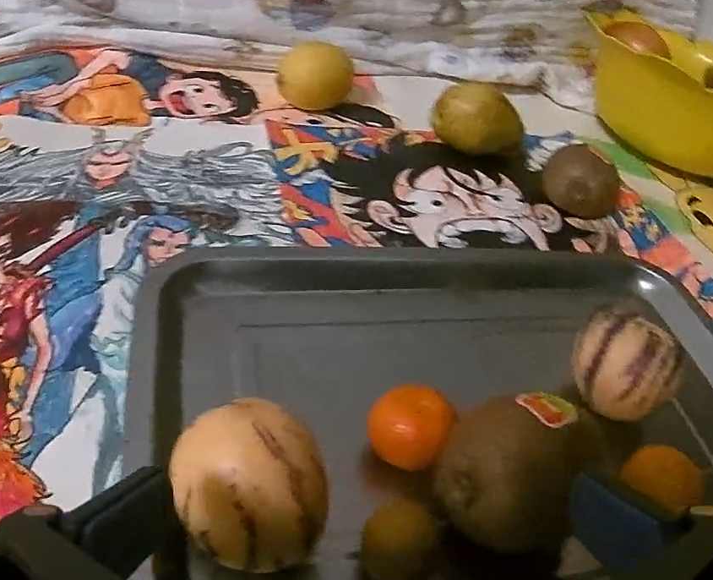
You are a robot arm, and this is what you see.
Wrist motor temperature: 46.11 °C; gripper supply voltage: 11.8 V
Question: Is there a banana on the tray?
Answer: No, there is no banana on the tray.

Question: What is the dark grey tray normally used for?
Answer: Baking or roasting food

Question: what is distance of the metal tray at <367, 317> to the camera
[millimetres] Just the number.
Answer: 302

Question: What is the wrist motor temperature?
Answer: 46.11 °C

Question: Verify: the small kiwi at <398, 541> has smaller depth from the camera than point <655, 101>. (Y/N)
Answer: Y

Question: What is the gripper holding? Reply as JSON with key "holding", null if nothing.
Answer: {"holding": null}

